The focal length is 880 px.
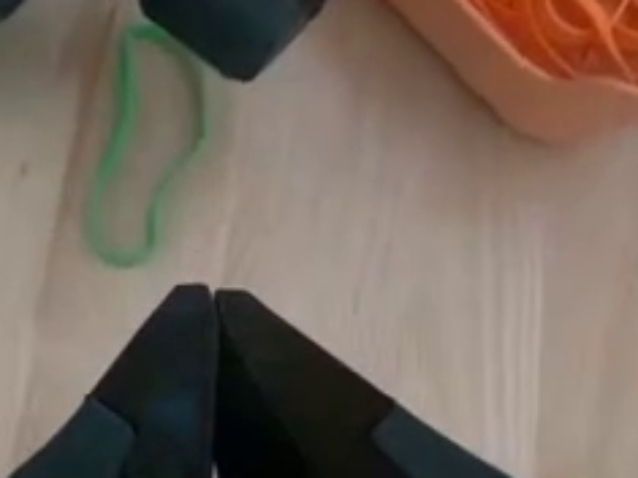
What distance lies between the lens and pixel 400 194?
0.888ft

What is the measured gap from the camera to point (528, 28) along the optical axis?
26.9 cm

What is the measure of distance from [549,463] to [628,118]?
9.6 cm

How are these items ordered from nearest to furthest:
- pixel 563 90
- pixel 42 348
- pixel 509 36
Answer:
pixel 42 348 → pixel 563 90 → pixel 509 36

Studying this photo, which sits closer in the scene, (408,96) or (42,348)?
(42,348)

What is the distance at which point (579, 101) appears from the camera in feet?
0.837

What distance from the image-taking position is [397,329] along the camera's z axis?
0.852 ft

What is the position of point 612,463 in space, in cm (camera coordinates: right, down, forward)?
(7.7, 6.0, 26.6)

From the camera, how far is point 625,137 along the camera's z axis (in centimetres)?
29.5

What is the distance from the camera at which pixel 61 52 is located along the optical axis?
0.831ft

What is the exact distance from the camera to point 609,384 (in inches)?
10.72

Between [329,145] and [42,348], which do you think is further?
[329,145]

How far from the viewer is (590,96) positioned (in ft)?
0.822

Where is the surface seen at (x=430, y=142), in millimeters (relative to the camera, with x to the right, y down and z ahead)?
(32, -30, 278)

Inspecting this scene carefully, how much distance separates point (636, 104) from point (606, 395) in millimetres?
83

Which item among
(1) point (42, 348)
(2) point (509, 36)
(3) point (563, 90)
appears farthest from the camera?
(2) point (509, 36)

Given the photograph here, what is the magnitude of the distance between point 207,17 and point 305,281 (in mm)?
98

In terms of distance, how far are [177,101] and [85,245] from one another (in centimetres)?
5.2

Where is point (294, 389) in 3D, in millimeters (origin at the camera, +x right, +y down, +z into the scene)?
(-3, 13, 80)

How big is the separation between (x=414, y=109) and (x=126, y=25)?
0.092 m

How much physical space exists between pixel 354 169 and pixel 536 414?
84 millimetres

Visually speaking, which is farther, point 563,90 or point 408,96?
point 408,96

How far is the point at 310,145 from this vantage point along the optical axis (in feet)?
0.876
